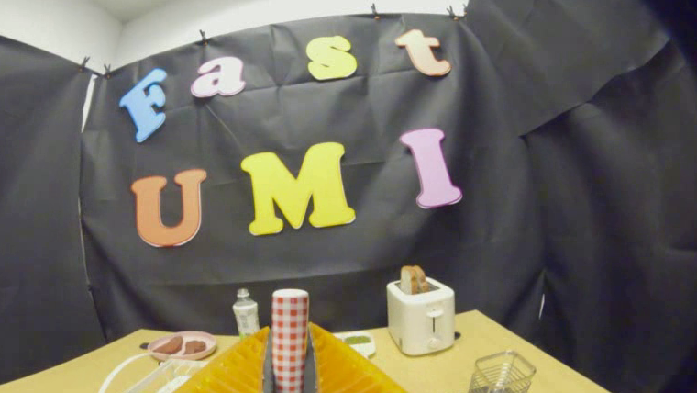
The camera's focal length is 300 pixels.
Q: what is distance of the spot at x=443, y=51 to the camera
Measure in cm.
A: 116.5 centimeters.
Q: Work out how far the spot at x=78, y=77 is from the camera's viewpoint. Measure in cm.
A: 83.9 centimeters.
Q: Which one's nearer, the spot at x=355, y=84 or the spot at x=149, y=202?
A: The spot at x=149, y=202.
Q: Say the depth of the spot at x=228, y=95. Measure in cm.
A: 103.8 centimeters.
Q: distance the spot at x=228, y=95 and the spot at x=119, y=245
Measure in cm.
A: 80.1 centimeters.
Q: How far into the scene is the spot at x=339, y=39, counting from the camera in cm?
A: 114.7 centimeters.
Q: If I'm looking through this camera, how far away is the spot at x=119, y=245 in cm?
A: 84.9 centimeters.
